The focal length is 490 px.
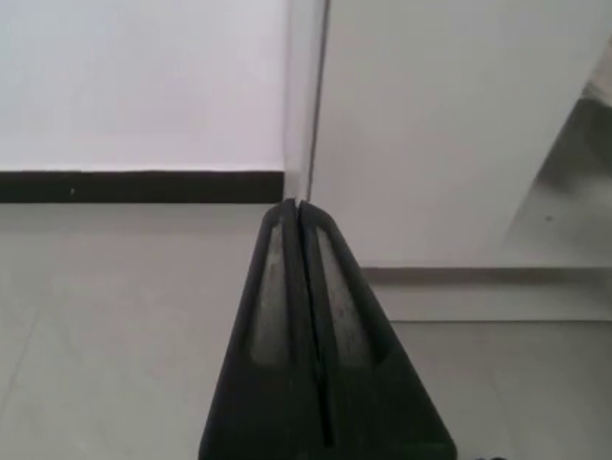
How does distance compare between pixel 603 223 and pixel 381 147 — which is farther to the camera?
pixel 603 223

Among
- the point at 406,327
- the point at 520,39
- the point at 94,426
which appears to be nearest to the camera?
the point at 520,39

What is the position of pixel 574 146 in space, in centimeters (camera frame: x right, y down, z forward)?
(34.4, -10.8, 65.9)

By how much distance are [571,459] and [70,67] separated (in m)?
0.708

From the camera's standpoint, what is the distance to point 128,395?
0.509 meters

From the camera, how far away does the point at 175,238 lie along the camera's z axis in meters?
0.664

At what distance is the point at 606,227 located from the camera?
572 mm

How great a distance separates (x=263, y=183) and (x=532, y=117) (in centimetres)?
38.1

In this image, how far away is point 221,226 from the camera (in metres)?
0.685

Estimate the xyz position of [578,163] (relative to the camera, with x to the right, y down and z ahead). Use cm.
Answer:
(33.9, -8.2, 63.9)

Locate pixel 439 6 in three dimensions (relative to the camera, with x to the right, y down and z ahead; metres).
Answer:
(0.088, -0.150, 0.334)

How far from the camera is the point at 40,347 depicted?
53.4 centimetres

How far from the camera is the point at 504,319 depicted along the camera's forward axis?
628 millimetres

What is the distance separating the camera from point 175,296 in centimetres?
60.2

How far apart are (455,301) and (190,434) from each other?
35.7cm

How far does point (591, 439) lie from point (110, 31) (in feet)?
2.279

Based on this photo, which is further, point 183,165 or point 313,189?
point 183,165

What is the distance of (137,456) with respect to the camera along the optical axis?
18.44 inches

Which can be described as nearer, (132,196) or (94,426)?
(94,426)

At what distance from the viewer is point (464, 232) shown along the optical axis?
0.498 metres

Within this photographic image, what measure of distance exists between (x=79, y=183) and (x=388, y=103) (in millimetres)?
480

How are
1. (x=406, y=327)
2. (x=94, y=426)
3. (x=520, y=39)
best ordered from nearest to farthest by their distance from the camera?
(x=520, y=39) < (x=94, y=426) < (x=406, y=327)

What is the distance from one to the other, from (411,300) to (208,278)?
261 millimetres
